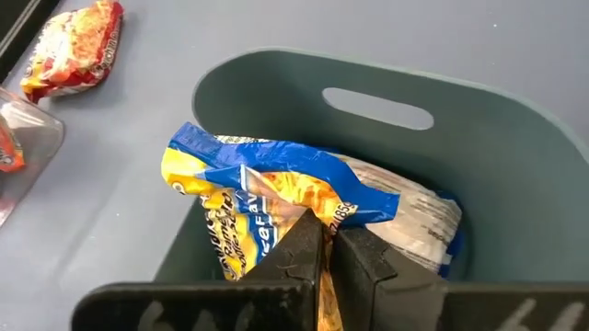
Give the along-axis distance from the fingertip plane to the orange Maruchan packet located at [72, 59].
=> about 26.3 cm
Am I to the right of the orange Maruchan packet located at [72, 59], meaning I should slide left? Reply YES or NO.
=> YES
